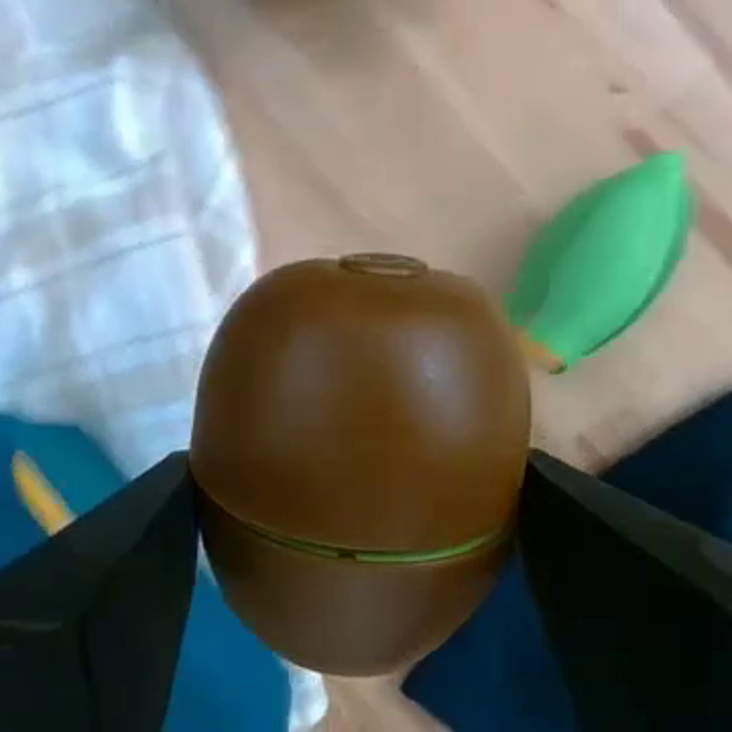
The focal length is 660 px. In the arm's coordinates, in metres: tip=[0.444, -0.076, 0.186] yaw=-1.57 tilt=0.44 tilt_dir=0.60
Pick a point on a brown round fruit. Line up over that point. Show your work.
Brown round fruit: pixel (360, 458)
Where the gripper would land: (364, 480)
Gap right in the picture ≈ 0.004 m
Gap up in the picture ≈ 0.007 m
Picture right, in the arm's axes = (cos(yaw), sin(yaw)) = (cos(-1.57), sin(-1.57)) = (0.001, -1.000)
Picture up, in the arm's axes = (-sin(yaw), cos(yaw)) = (1.000, 0.001)
Move = gap right × picture right + gap up × picture up = 0.004 × (0.001, -1.000) + 0.007 × (1.000, 0.001) = (0.007, -0.004) m
Target = tip + move = (0.444, -0.076) + (0.007, -0.004) = (0.451, -0.080) m
Distance to move = √(0.007² + (-0.004)²) = 0.008 m
Lined up before moving (within 0.02 m)? 0.008 < 0.02, so yes
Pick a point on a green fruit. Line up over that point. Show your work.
Green fruit: pixel (604, 253)
Where the gripper would land: (364, 480)
Gap right in the picture ≈ 0.062 m
Gap up in the picture ≈ 0.060 m
Picture right, in the arm's axes = (cos(yaw), sin(yaw)) = (cos(-1.57), sin(-1.57)) = (0.001, -1.000)
Picture up, in the arm's axes = (-sin(yaw), cos(yaw)) = (1.000, 0.001)
Move = gap right × picture right + gap up × picture up = 0.062 × (0.001, -1.000) + 0.060 × (1.000, 0.001) = (0.060, -0.062) m
Target = tip + move = (0.444, -0.076) + (0.060, -0.062) = (0.504, -0.138) m
Distance to move = √(0.060² + (-0.062)²) = 0.086 m
Lined up before moving (within 0.02 m)? 0.086 ≥ 0.02, so no
